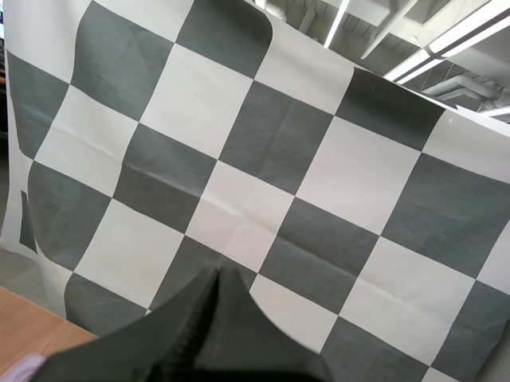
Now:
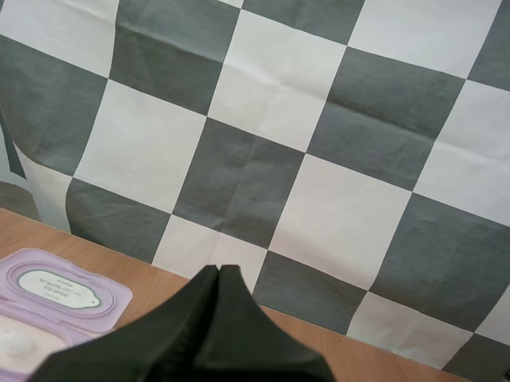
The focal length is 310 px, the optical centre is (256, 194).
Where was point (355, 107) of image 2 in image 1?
[298, 244]
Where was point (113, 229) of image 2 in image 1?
[99, 318]
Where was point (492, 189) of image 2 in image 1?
[399, 322]
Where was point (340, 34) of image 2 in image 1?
[290, 187]
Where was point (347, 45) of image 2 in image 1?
[295, 196]
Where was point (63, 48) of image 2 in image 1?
[81, 174]
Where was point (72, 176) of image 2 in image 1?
[73, 271]
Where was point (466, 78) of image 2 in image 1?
[380, 235]
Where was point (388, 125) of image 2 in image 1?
[322, 260]
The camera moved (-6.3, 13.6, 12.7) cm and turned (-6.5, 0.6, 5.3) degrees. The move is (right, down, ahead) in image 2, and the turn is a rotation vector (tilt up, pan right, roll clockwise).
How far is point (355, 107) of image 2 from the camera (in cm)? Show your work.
Match in image 1: (298, 244)
Lens distortion: small
Corrected for the turn = (298, 244) rotated by (6.5, -0.6, -5.3) degrees = (297, 205)
Disparity in y = 205 − 107 = 98 px
Pixels from centre = 205 − 194 = 11 px
Depth = (focal length × move down − pixels from centre × move ahead) ÷ disparity = (310 × 13.6 − 11 × 12.7) ÷ 98 = (4216 − 139.7) ÷ 98 = 4076.3 ÷ 98 = 41.6 cm
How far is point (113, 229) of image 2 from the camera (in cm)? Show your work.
Match in image 1: (99, 318)
Lens distortion: small
Corrected for the turn = (99, 318) rotated by (6.5, -0.6, -5.3) degrees = (111, 293)
Disparity in y = 293 − 229 = 64 px
Pixels from centre = 293 − 194 = 99 px
Depth = (focal length × move down − pixels from centre × move ahead) ÷ disparity = (310 × 13.6 − 99 × 12.7) ÷ 64 = (4216 − 1257.3) ÷ 64 = 2958.7 ÷ 64 = 46.2 cm
